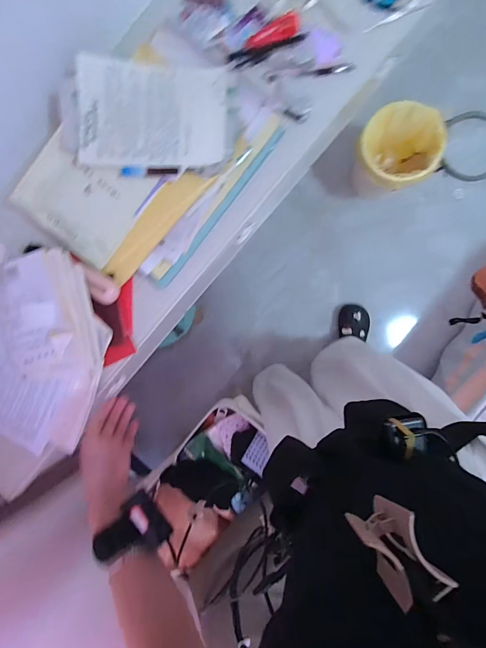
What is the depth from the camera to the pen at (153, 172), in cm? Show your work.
Opposite edges: (120, 172), (179, 173)
Physical size parallel to the image plane: about 10.1 cm
Size in pixels = sqrt((179 - 120)^2 + (173 - 172)^2) = 59 px
Focal length: about 340 px
Distance from the camera = focal length * physical size / size in pixels = 340 * 10.1 / 59 = 58.2 cm
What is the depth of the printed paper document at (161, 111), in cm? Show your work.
Opposite edges: (77, 111), (227, 111)
Physical size parallel to the image plane: about 25.2 cm
Size in pixels = 227 - 77 = 150 px
Distance from the camera = focal length * physical size / size in pixels = 340 * 25.2 / 150 = 57.1 cm
